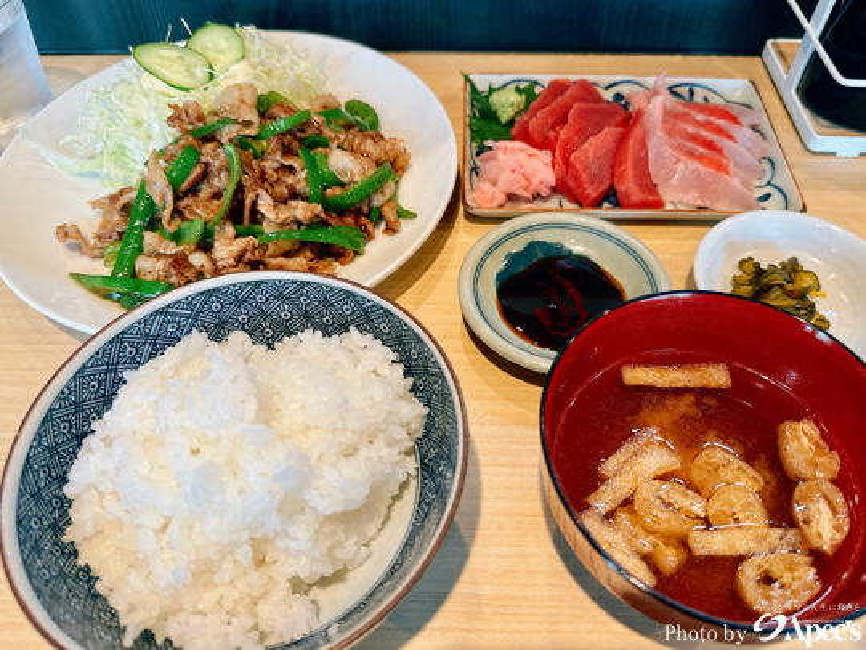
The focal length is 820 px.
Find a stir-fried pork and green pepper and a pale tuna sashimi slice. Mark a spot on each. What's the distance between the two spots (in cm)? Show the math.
Stir-fried pork and green pepper: at (249, 196), depth ≈ 41.8 cm
Pale tuna sashimi slice: at (719, 119), depth ≈ 47.6 cm
Difference in the image plane ≈ 26.5 cm
Depth difference = 47.6 - 41.8 = 5.8 cm
Total distance = √(difference in the image plane² + depth difference²) = √(26.5² + 5.8²) = 27.1 cm
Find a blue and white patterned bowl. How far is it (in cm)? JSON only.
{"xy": [536, 246], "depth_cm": 41.6}
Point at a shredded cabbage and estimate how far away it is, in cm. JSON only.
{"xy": [149, 100], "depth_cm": 46.6}
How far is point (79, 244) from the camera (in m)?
0.422
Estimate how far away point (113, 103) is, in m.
0.461
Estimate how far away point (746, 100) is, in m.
0.500
